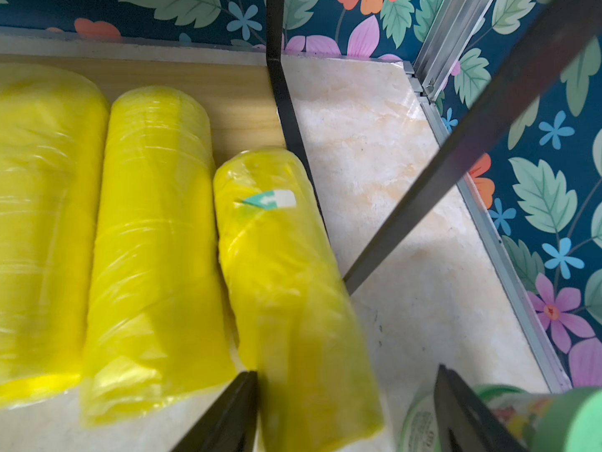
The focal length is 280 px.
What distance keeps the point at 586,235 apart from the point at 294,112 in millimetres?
262

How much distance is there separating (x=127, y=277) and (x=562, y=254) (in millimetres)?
308

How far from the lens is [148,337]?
0.108 m

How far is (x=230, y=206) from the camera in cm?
13.5

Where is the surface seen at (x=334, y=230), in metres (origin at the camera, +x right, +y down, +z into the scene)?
(0.027, 0.003, 0.204)

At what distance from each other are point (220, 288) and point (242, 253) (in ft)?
0.077

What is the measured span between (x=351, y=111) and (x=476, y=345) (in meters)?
0.214

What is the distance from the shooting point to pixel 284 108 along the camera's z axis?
0.238 metres

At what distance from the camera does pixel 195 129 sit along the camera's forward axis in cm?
16.2

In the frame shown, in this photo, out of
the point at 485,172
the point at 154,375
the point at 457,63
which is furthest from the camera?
the point at 457,63

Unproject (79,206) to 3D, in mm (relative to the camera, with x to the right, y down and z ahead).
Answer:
(-93, -8, 133)

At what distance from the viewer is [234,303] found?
0.380 ft

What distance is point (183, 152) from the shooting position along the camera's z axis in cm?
14.9

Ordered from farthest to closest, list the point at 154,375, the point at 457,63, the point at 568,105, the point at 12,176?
1. the point at 457,63
2. the point at 568,105
3. the point at 12,176
4. the point at 154,375

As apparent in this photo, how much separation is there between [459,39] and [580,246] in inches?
9.32

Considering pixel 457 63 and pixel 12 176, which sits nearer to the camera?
pixel 12 176

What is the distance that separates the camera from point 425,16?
0.985 ft

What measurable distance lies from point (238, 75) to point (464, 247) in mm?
238

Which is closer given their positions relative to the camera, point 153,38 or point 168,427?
point 168,427

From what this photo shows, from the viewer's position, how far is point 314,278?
10.9cm

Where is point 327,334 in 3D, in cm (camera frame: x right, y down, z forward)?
(1.0, 3.5, 9.6)

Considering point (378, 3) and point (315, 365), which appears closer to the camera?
point (315, 365)

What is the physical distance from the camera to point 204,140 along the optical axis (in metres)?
0.165
